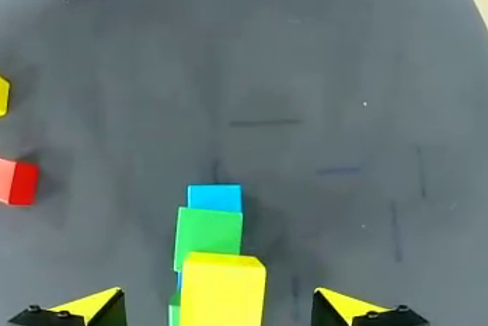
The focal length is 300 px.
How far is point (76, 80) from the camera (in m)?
0.20
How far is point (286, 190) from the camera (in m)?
0.19
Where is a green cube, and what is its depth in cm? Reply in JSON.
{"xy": [212, 232], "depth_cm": 13.4}
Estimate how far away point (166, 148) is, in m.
0.19
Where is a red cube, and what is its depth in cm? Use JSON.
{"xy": [10, 180], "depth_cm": 16.0}
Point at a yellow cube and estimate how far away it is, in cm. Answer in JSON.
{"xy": [222, 300], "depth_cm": 10.0}
